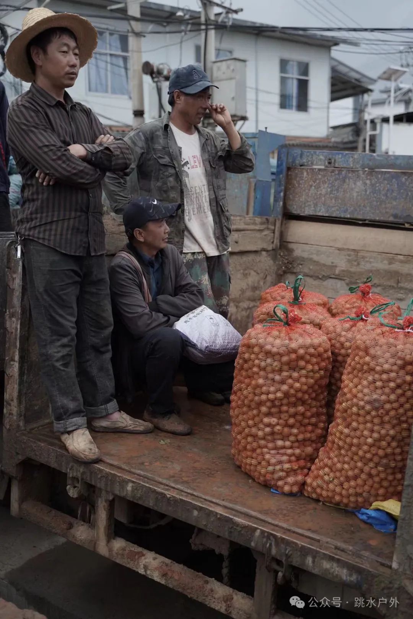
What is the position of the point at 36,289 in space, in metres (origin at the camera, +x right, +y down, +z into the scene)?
(-0.76, -0.09, 2.79)

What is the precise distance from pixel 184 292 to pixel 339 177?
1998 mm

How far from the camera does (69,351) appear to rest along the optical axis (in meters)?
2.83

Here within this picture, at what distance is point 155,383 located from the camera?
3.12 metres

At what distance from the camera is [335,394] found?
2.66 m

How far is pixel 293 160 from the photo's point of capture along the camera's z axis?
5.07 meters

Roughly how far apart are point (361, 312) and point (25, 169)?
1630 mm

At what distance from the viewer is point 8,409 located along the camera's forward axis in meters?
2.96

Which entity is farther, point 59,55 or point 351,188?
point 351,188

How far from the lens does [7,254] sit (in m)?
2.88

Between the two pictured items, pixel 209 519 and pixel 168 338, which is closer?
pixel 209 519

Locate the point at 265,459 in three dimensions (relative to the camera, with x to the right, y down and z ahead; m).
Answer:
(0.23, 0.59, 2.46)

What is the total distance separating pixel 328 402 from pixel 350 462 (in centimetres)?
47

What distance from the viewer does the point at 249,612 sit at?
223 centimetres

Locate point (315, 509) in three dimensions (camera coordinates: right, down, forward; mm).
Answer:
(404, 743, 2307)

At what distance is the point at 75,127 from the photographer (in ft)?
9.20

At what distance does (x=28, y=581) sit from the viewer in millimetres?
3137

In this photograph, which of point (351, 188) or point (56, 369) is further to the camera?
point (351, 188)

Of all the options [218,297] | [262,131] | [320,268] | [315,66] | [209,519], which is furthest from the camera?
[315,66]

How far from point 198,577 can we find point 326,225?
3.23 meters

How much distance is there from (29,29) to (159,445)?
191cm

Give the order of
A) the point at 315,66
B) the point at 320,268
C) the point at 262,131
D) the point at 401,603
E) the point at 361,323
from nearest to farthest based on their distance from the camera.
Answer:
the point at 401,603
the point at 361,323
the point at 320,268
the point at 262,131
the point at 315,66

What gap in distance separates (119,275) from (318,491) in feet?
4.92
